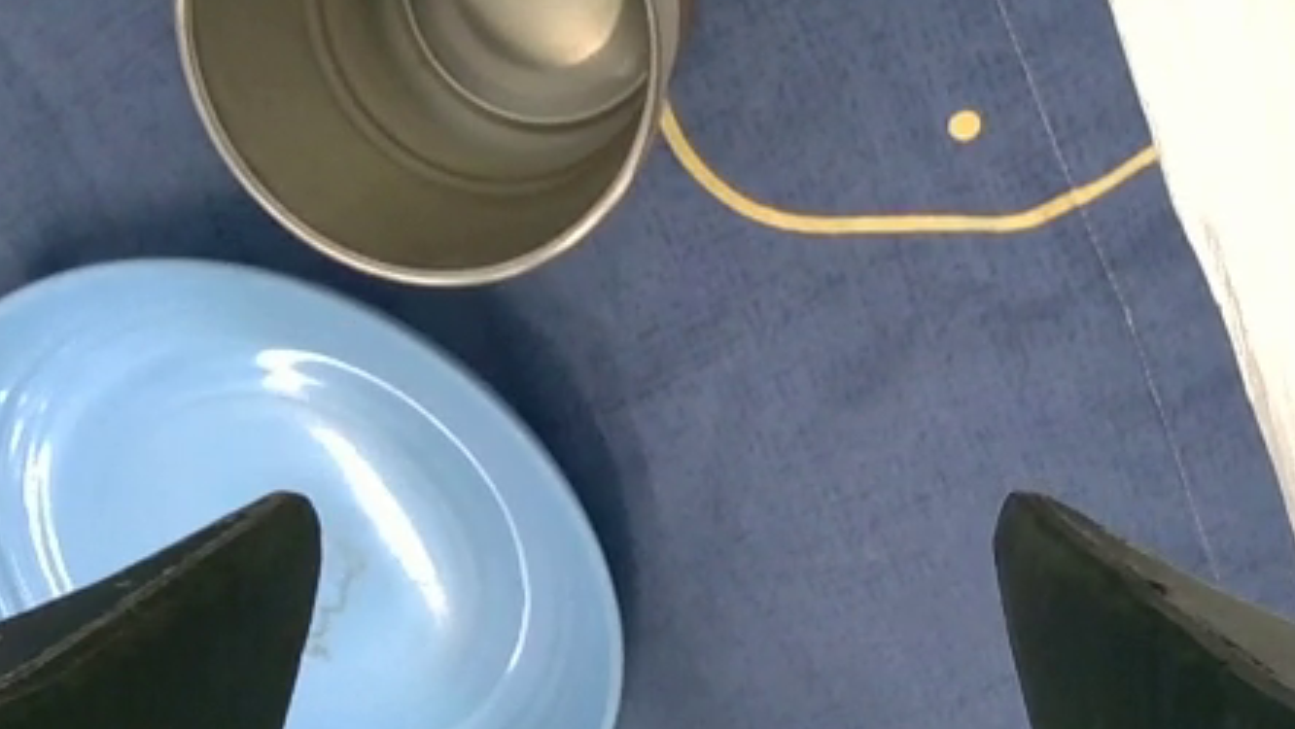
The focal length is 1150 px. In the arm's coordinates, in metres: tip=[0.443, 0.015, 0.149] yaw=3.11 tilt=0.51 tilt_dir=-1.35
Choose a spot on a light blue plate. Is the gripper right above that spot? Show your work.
Light blue plate: pixel (129, 400)
Where the gripper would land: (733, 244)
Offset right in the image ≈ -0.157 m
Offset up in the image ≈ -0.050 m
Image right, in the arm's axes = (cos(yaw), sin(yaw)) = (cos(3.11), sin(3.11)) = (-1.000, 0.032)
Image up, in the arm's axes = (-sin(yaw), cos(yaw)) = (-0.032, -1.000)
Move = offset right × image right + offset up × image up = -0.157 × (-1.000, 0.032) + (-0.050) × (-0.032, -1.000) = (0.159, 0.045) m
Target = tip + move = (0.443, 0.015) + (0.159, 0.045) = (0.602, 0.060) m
Length of the move = √(0.159² + 0.045²) = 0.165 m
Lined up (within 0.02 m)? 0.165 ≥ 0.02, so no
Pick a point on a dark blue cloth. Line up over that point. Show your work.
Dark blue cloth: pixel (794, 395)
Where the gripper would land: (733, 244)
Offset right in the image ≈ 0.016 m
Offset up in the image ≈ -0.038 m
Image right, in the arm's axes = (cos(yaw), sin(yaw)) = (cos(3.11), sin(3.11)) = (-1.000, 0.032)
Image up, in the arm's axes = (-sin(yaw), cos(yaw)) = (-0.032, -1.000)
Move = offset right × image right + offset up × image up = 0.016 × (-1.000, 0.032) + (-0.038) × (-0.032, -1.000) = (-0.015, 0.039) m
Target = tip + move = (0.443, 0.015) + (-0.015, 0.039) = (0.428, 0.054) m
Length of the move = √((-0.015)² + 0.039²) = 0.042 m
Already lined up (within 0.02 m)? 0.042 ≥ 0.02, so no
